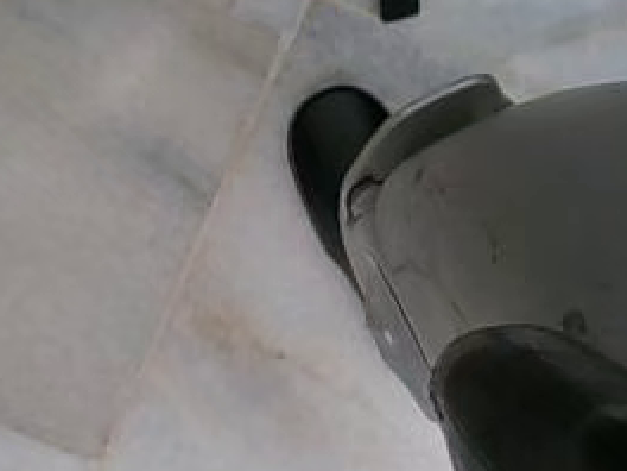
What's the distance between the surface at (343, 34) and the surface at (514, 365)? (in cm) about 51 centimetres
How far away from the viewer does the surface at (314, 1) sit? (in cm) about 59 centimetres
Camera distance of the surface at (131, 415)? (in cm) about 63 centimetres
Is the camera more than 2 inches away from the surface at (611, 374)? yes
